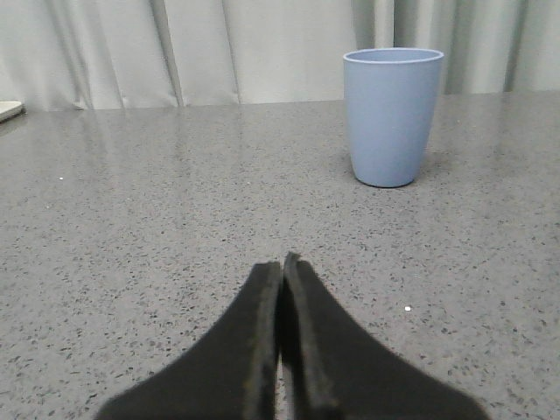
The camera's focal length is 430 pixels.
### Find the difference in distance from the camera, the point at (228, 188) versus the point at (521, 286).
14.1 cm

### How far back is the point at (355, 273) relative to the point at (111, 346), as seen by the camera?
4.4 cm

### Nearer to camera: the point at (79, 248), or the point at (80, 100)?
the point at (79, 248)

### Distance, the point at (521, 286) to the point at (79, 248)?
27.9 cm

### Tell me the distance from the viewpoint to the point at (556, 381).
18.1 cm

